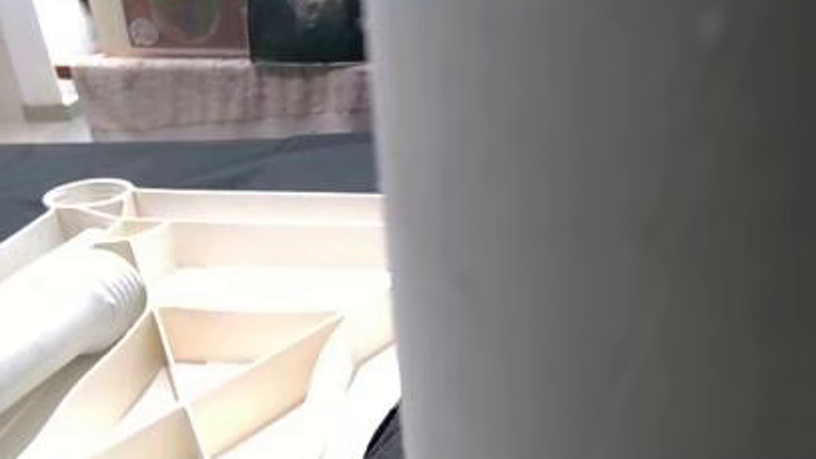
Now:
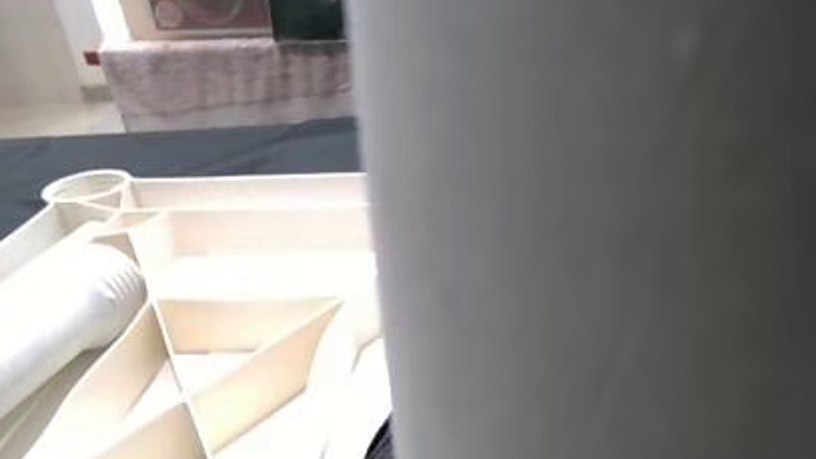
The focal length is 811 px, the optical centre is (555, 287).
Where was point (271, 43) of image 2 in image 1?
[247, 64]
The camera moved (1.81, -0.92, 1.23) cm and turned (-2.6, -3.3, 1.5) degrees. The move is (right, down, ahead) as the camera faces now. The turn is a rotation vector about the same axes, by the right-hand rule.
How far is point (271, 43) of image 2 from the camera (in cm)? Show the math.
In image 1: (247, 64)
Lens distortion: small
With the camera's turn undone = (247, 64) rotated by (2.6, 3.3, -1.5) degrees = (290, 36)
Shift in x = 290 - 271 = 19 px
Pixels from centre = 290 - 555 = -265 px
Depth = (focal length × move right - pixels from centre × move ahead) / shift = (811 × 1.81 - (-265) × 1.23) / 19 = (1467.91 - (-325.95)) / 19 = 1793.86 / 19 = 94.4 cm
